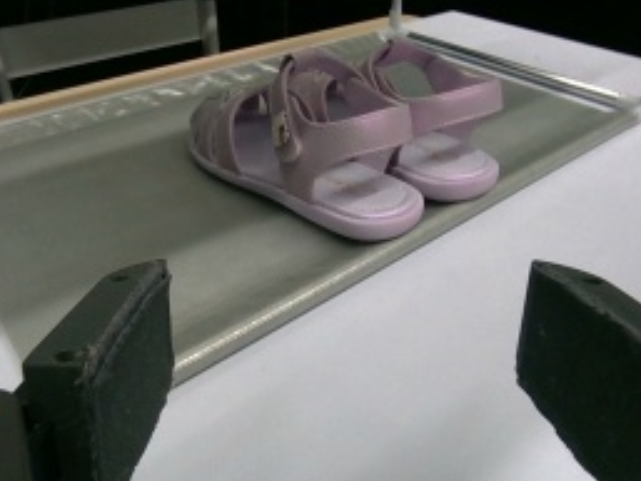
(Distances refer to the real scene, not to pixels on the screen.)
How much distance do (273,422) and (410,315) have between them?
0.262 feet

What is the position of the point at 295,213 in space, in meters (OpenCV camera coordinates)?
(-0.014, -0.015, 0.295)

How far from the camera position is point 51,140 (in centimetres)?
35.8

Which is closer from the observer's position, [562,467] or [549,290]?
[549,290]

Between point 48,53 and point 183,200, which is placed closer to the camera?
point 183,200

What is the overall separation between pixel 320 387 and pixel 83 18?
186.9 cm

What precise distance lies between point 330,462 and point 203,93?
1.087 ft

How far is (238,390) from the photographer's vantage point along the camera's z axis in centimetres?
20.0

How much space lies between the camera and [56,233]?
0.904 feet

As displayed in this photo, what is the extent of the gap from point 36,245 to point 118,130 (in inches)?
5.29

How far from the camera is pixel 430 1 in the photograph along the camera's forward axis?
3.742 ft

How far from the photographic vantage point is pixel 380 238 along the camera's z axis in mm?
262

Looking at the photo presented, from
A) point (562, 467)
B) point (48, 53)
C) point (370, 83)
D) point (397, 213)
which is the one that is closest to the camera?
point (562, 467)

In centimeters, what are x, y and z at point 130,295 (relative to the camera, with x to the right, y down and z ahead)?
(-3.0, 0.9, 8.3)

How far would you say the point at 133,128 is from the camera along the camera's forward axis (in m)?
0.377

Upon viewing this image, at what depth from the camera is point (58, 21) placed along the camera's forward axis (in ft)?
5.506

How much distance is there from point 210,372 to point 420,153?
179mm

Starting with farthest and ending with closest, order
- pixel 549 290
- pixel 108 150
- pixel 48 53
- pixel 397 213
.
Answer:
pixel 48 53 > pixel 108 150 > pixel 397 213 > pixel 549 290

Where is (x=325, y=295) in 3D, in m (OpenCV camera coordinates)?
(0.002, 0.025, 0.242)

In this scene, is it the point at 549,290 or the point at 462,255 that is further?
the point at 462,255

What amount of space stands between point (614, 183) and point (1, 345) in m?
0.340

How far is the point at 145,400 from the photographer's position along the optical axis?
83mm

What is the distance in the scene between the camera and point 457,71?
31.0cm
